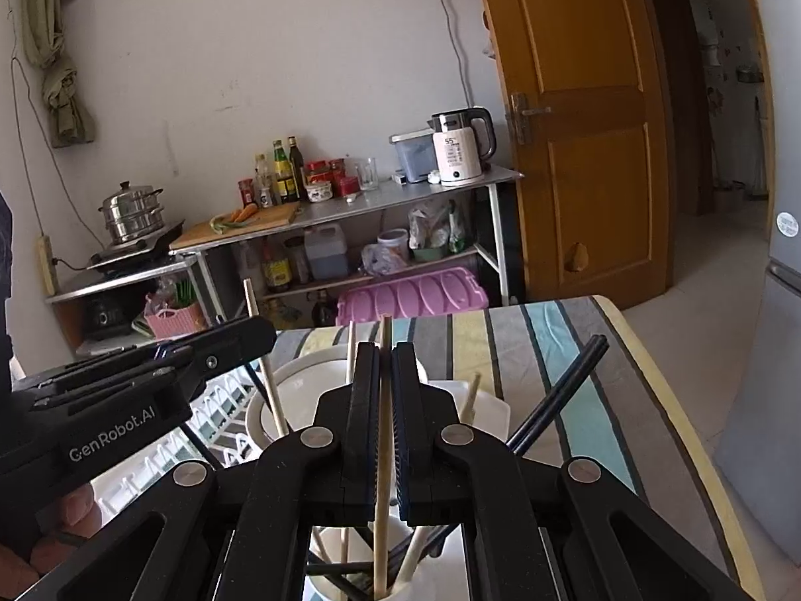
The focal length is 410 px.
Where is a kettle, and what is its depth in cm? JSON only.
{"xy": [458, 148], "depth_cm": 125.0}
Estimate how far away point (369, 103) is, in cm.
161.1
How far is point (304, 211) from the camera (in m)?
1.432
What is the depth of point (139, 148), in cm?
156.9
